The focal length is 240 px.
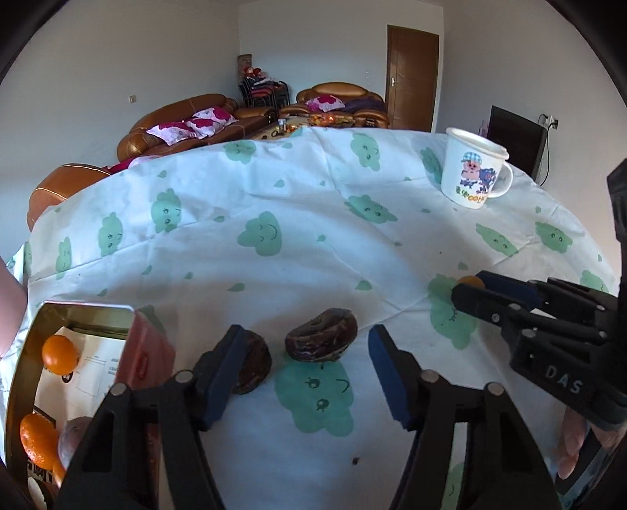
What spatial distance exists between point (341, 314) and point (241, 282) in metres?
0.09

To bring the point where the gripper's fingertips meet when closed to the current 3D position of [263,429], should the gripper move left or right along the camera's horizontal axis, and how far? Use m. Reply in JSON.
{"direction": "left", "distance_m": 0.025}

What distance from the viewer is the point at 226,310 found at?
0.564 feet

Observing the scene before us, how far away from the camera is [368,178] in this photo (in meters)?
0.31

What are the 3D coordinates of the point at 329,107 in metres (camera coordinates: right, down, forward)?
(0.313, -2.222, 2.771)

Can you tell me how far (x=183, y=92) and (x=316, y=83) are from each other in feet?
7.23

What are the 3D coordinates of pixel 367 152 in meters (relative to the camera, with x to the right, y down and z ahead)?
(0.088, -0.167, 0.311)

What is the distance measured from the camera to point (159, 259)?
8.38 inches

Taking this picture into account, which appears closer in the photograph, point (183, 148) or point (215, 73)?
point (183, 148)

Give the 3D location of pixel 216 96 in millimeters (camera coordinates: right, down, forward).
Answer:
(-1293, -2474, 2617)

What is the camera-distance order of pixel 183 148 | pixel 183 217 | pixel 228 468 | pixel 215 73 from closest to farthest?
pixel 228 468 < pixel 183 217 < pixel 183 148 < pixel 215 73

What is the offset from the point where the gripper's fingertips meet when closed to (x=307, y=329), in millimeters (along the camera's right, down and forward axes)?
(1, -1, 0)

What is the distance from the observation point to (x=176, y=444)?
4.2 centimetres

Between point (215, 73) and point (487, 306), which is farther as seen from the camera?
point (215, 73)

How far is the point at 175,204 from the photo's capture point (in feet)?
0.85

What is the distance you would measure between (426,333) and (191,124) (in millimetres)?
2764

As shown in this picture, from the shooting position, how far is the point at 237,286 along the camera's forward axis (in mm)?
188

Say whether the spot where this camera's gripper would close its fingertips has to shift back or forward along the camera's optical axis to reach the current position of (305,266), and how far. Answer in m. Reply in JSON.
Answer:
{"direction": "forward", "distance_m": 0.072}

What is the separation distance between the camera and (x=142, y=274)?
0.657 feet

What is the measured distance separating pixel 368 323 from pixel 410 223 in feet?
0.46

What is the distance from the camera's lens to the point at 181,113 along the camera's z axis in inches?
82.77

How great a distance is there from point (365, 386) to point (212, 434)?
0.319ft

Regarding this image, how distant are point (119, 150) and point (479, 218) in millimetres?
2821

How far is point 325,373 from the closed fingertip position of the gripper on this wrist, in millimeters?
33

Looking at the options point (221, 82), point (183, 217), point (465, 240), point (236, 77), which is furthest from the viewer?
point (236, 77)

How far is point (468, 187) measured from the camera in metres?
0.26

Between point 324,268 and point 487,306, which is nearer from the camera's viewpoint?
point 487,306
